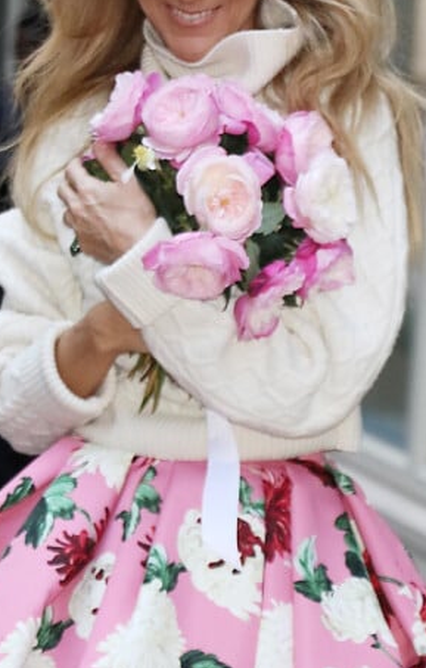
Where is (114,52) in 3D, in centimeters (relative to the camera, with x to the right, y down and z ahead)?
(-14, -39, 559)

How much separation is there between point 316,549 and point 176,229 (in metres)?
0.49

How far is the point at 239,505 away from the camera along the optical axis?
17.0 feet

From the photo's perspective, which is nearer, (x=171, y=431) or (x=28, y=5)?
(x=171, y=431)

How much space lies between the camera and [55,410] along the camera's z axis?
534cm

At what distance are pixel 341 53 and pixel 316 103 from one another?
8 cm

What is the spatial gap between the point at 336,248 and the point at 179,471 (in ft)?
1.46

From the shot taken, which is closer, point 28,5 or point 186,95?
point 186,95

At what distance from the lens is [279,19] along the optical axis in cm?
533

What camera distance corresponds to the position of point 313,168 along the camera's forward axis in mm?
4964

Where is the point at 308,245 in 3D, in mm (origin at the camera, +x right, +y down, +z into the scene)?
(118, -109, 5008)

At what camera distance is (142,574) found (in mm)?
5185

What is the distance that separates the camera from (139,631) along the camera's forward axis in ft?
16.6

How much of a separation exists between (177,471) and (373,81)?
569 mm

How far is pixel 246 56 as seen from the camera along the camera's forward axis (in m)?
5.24

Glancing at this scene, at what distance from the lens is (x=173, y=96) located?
501 centimetres

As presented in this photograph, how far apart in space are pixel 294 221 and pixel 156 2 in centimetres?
47

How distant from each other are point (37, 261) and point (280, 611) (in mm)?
721

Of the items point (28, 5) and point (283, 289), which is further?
point (28, 5)

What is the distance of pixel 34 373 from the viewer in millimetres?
5344

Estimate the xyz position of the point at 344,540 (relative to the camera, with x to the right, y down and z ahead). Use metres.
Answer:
(0.17, 0.27, 5.30)
